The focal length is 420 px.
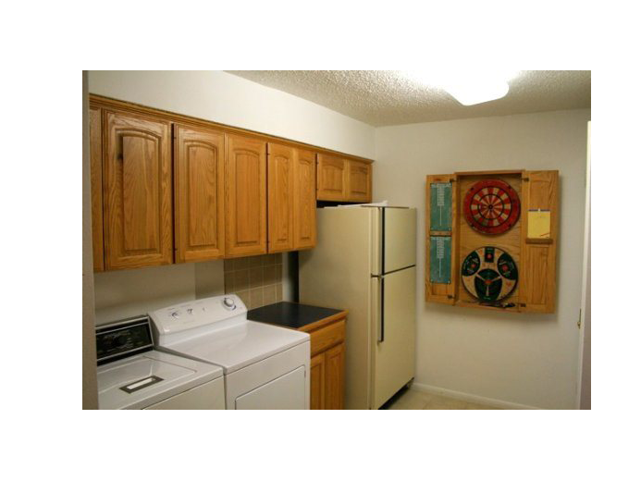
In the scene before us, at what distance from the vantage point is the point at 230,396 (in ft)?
6.29

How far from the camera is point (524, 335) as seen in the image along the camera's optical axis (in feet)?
10.5

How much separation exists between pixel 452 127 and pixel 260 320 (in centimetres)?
216

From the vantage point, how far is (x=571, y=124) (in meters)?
2.94

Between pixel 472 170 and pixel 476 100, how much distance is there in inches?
45.6

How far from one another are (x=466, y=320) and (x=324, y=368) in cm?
141

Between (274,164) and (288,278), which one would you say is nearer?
(274,164)

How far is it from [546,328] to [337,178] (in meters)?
1.96

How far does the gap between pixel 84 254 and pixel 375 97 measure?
2.32 metres

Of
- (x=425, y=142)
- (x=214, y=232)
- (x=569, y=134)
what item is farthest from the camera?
(x=425, y=142)

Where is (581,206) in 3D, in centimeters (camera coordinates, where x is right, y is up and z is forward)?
(186, 24, 292)

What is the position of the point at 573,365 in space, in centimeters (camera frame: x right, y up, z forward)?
(187, -93, 304)

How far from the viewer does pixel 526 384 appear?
3.21 metres

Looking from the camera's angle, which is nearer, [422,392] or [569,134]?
[569,134]

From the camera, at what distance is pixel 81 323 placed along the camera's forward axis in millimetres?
826

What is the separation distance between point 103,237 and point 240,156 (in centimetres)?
91

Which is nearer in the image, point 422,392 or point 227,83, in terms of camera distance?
point 227,83

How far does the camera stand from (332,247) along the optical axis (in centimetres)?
304

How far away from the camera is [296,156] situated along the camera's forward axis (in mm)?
2817

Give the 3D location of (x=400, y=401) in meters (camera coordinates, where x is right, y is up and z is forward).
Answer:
(0.66, -1.33, 3.42)

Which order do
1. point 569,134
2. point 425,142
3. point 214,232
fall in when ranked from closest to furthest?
1. point 214,232
2. point 569,134
3. point 425,142

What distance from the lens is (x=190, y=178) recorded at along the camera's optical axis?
6.98 feet

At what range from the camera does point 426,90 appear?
2595mm
